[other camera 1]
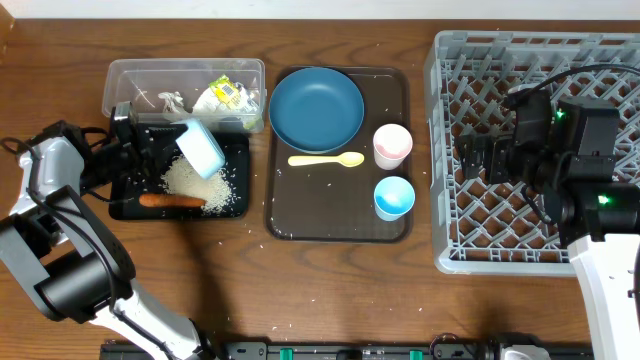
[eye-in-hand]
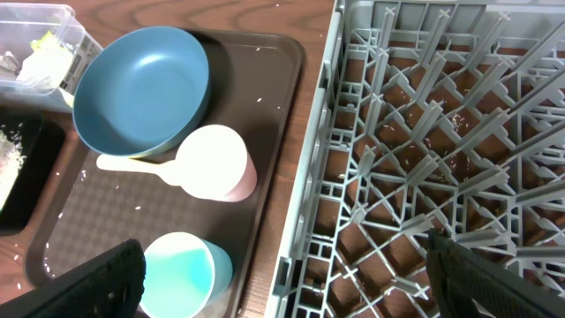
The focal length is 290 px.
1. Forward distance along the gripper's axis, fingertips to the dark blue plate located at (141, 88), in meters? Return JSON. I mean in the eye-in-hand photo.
{"value_m": 0.371}
